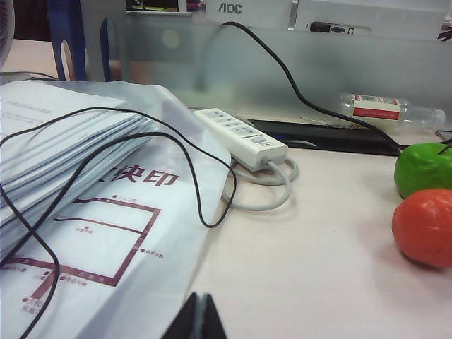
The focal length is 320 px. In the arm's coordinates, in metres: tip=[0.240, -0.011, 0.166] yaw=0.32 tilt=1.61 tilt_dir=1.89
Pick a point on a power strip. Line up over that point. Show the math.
Power strip: pixel (240, 136)
Going straight down, the gripper lands: below the picture
Offset right in the picture ≈ 0.020 m
Offset up in the picture ≈ 0.371 m
Picture right, in the arm's axes = (cos(yaw), sin(yaw)) = (cos(0.32), sin(0.32)) = (0.949, 0.315)
Picture up, in the arm's axes = (-sin(yaw), cos(yaw)) = (-0.315, 0.949)
Move = offset right × picture right + offset up × picture up = 0.020 × (0.949, 0.315) + 0.371 × (-0.315, 0.949) = (-0.098, 0.358) m
New position = tip + move = (0.240, -0.011) + (-0.098, 0.358) = (0.142, 0.347) m
Length of the move = √((-0.098)² + 0.358²) = 0.371 m
Lined up already (within 0.02 m)? 0.371 ≥ 0.02, so no
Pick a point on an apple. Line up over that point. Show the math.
Apple: pixel (424, 167)
Going straight down, the gripper lands: below the picture
Offset right in the picture ≈ 0.236 m
Offset up in the picture ≈ 0.277 m
Picture right, in the arm's axes = (cos(yaw), sin(yaw)) = (cos(0.32), sin(0.32)) = (0.949, 0.315)
Picture up, in the arm's axes = (-sin(yaw), cos(yaw)) = (-0.315, 0.949)
Move = offset right × picture right + offset up × picture up = 0.236 × (0.949, 0.315) + 0.277 × (-0.315, 0.949) = (0.137, 0.337) m
New position = tip + move = (0.240, -0.011) + (0.137, 0.337) = (0.377, 0.326) m
Length of the move = √(0.137² + 0.337²) = 0.364 m
Lined up already (within 0.02 m)? 0.364 ≥ 0.02, so no
